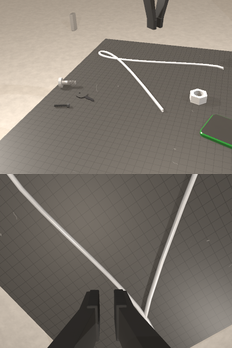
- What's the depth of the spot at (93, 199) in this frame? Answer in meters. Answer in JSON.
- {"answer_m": 0.202}
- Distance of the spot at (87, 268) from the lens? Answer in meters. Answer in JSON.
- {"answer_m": 0.225}
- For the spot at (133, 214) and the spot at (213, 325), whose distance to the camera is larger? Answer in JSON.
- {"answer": "spot at (213, 325)"}
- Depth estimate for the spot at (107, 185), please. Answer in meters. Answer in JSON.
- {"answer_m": 0.199}
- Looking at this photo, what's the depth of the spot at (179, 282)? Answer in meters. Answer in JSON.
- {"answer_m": 0.243}
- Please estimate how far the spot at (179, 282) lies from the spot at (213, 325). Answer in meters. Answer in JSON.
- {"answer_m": 0.097}
